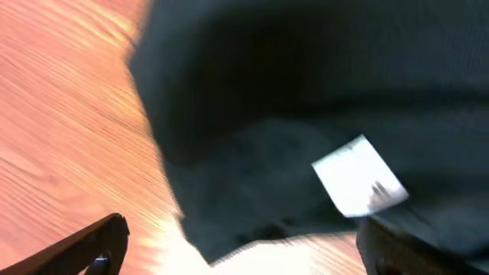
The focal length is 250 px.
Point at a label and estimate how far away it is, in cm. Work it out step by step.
Pixel: (364, 187)
Endpoints: (341, 147), (378, 211)
Apparent size = √((378 - 341)² + (211 - 147)²) = 74 px
Real size ≈ 4.6 cm
Distance = focal length · real size / apparent size = 250 · 4.6 / 74 = 15.5 cm
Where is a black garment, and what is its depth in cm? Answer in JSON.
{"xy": [272, 77], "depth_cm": 15.6}
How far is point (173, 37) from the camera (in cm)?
16.7
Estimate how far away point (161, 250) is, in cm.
21.7
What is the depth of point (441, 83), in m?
0.13
